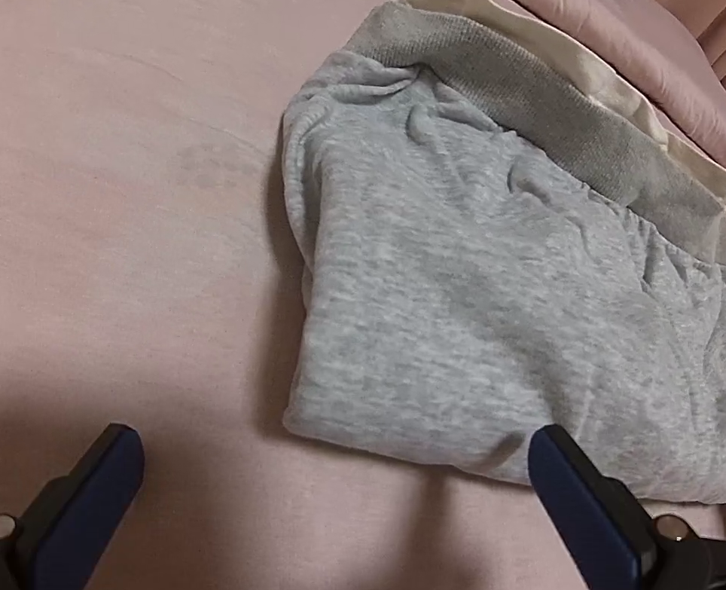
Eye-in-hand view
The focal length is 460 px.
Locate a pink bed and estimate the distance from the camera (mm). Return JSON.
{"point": [38, 181], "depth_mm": 136}
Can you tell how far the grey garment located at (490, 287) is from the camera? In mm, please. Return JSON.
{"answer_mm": 137}
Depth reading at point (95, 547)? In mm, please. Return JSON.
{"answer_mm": 73}
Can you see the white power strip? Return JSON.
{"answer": false}
